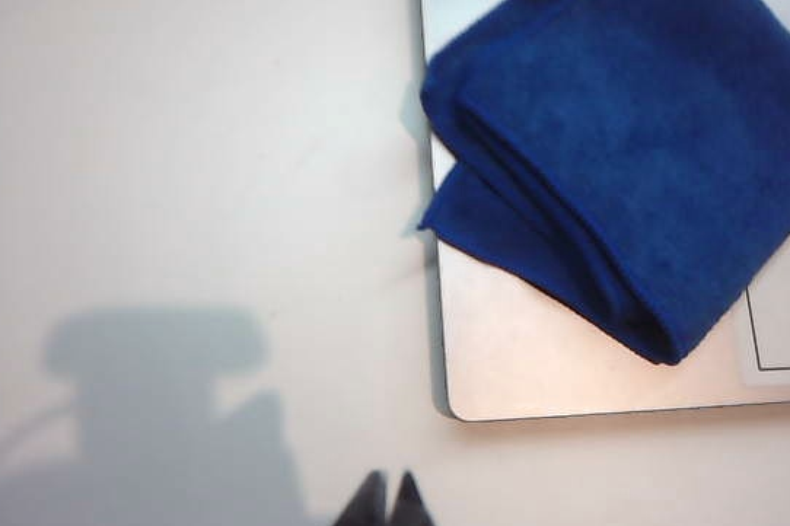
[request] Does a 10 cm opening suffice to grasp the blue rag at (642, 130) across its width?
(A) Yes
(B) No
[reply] (B)
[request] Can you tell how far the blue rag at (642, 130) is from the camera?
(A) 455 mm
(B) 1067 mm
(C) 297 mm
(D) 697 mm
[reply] (C)
